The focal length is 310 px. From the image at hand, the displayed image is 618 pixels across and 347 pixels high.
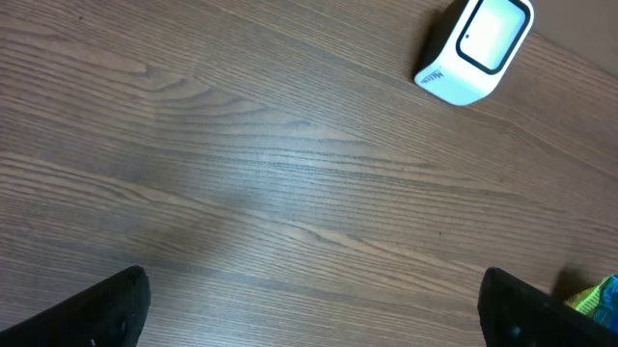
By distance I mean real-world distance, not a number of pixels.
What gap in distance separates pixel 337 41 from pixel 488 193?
0.306 m

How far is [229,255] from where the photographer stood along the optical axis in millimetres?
350

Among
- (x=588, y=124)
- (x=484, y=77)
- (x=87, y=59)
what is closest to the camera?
(x=87, y=59)

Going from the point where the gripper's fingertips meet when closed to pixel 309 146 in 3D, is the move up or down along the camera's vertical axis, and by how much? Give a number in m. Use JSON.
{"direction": "up", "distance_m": 0.068}

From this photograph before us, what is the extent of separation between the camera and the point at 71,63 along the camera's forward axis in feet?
1.013

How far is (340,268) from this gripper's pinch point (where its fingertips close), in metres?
0.307

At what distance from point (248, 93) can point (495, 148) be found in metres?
0.366

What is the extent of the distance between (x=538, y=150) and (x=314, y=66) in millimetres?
381

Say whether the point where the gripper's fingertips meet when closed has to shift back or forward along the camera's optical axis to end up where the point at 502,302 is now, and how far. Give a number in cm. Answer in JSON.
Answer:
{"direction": "back", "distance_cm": 1.7}

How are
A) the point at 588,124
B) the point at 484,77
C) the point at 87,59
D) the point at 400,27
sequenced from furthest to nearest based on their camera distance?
1. the point at 588,124
2. the point at 400,27
3. the point at 484,77
4. the point at 87,59

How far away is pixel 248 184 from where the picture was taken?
0.358 meters

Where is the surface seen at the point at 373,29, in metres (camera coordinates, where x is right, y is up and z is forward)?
(0.081, 0.190, 0.407)

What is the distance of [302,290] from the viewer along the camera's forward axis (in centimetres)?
37.5

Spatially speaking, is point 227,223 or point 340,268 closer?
point 227,223

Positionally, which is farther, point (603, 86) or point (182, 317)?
point (603, 86)

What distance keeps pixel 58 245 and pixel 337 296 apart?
30.3cm

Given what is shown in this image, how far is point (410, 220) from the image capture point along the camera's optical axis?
41.9cm

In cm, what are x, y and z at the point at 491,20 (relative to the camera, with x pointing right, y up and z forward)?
(21.1, 18.0, 36.3)

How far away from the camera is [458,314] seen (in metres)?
0.440

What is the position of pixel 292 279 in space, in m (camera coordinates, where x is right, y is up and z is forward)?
(-0.023, -0.124, 0.371)

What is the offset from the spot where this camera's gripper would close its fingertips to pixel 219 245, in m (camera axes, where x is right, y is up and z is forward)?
(-0.101, -0.045, 0.252)

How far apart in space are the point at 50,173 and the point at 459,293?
513mm

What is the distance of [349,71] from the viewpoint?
39.6cm

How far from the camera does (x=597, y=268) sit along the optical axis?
52.4 centimetres

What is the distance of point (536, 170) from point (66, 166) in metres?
0.622

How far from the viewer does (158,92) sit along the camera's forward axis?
33.2 centimetres
